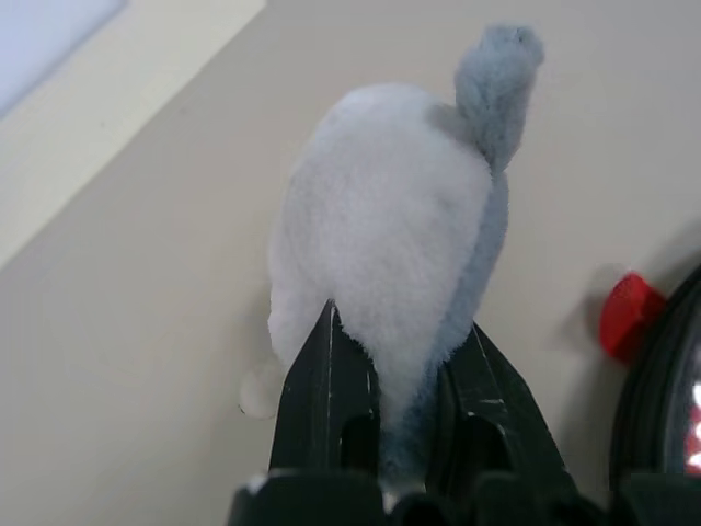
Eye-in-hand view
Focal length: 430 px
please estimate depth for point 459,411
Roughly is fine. 6 centimeters
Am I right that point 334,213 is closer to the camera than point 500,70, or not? No
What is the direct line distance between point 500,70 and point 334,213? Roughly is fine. 4 centimeters
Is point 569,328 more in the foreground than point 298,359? No
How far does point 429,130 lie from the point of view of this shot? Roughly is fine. 8 centimeters
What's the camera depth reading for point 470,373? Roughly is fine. 7 centimeters
